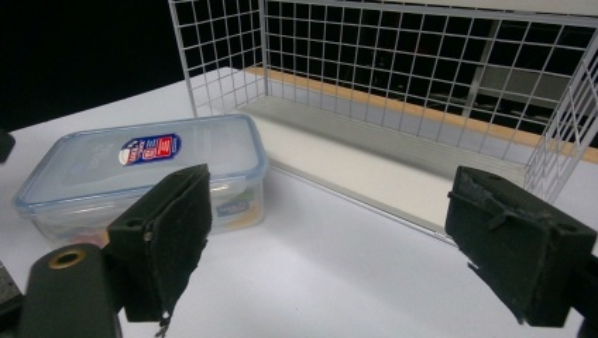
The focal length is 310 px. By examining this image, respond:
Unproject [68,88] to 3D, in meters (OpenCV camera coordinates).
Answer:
(-0.430, -0.151, 0.569)

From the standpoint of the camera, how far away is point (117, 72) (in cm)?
62.0

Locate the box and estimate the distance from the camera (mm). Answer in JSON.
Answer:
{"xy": [141, 169], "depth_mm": 254}

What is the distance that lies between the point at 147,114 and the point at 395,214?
1.372 ft

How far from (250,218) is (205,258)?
0.051 metres

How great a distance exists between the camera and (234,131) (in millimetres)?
312

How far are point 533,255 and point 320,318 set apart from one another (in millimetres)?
186

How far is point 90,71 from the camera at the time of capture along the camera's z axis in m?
0.586

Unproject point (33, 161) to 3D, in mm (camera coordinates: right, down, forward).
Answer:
(-337, -9, 386)

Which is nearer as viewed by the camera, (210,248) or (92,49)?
(210,248)

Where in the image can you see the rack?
[423,78]

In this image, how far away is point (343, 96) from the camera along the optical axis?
1.801 feet

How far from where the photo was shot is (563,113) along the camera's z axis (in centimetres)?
31.1

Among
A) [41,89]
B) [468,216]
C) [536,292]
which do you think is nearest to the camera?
[536,292]

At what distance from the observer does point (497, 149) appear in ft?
1.315

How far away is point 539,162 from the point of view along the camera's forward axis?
32.7cm

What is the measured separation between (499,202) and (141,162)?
265mm

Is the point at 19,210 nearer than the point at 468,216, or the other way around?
the point at 468,216

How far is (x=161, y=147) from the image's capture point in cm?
28.5
